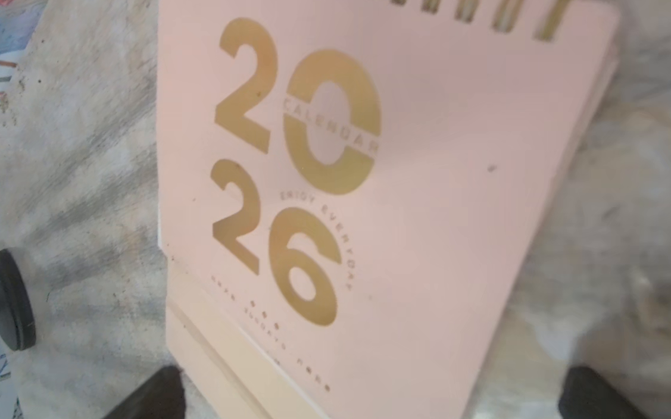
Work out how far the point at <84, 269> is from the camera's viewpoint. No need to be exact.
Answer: It's roughly 33 centimetres from the lens.
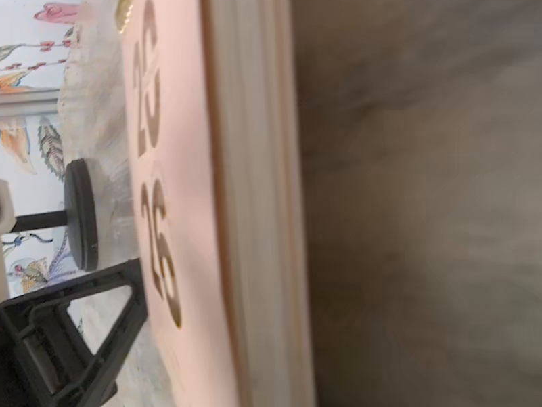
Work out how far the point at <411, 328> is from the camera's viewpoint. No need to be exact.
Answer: It's roughly 9 centimetres from the lens.
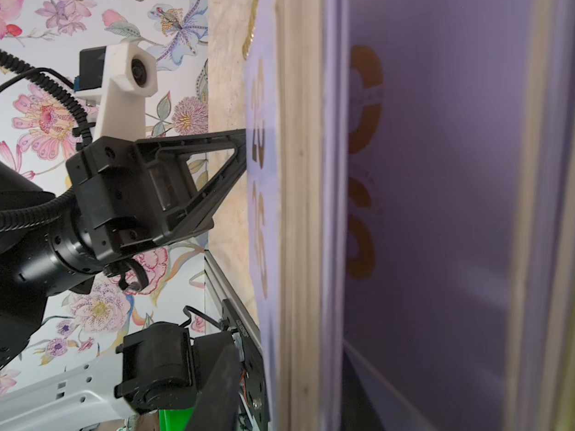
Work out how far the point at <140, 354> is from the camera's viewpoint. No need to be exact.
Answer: It's roughly 37 centimetres from the lens.
